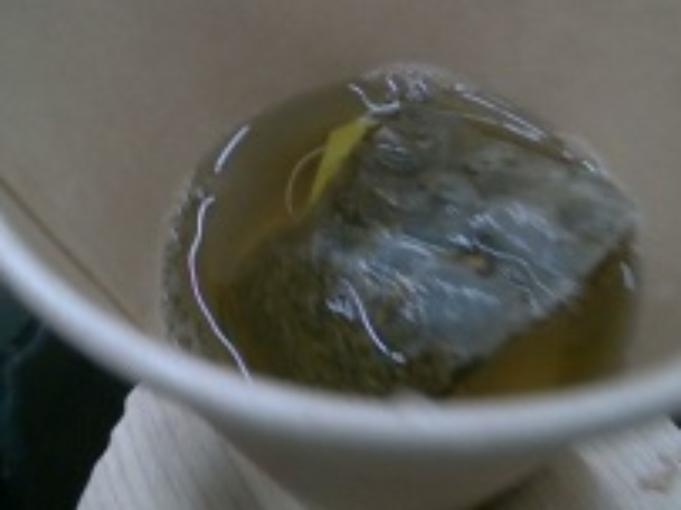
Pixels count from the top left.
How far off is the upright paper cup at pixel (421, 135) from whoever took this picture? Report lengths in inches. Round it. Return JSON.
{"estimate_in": 3}
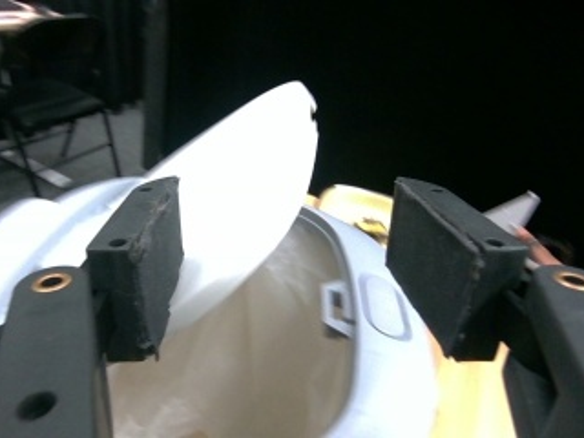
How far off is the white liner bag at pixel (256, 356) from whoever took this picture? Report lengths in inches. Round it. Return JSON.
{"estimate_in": 12}
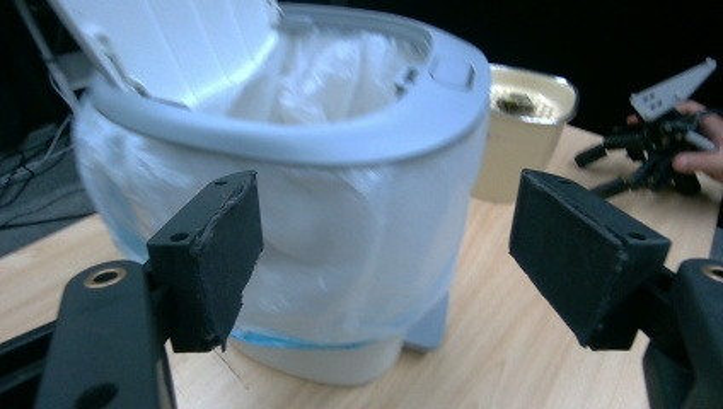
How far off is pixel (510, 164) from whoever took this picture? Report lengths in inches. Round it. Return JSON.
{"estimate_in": 18}
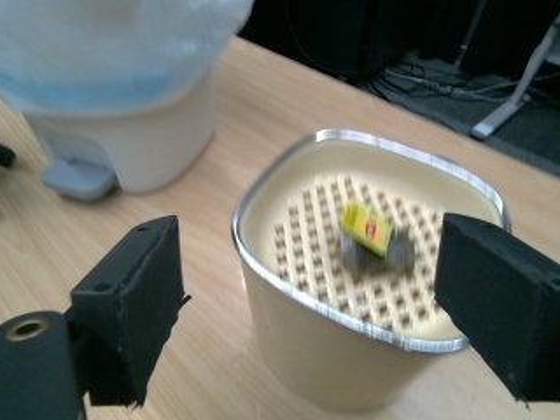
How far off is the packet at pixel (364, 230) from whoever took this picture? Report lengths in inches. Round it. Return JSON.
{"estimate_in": 9}
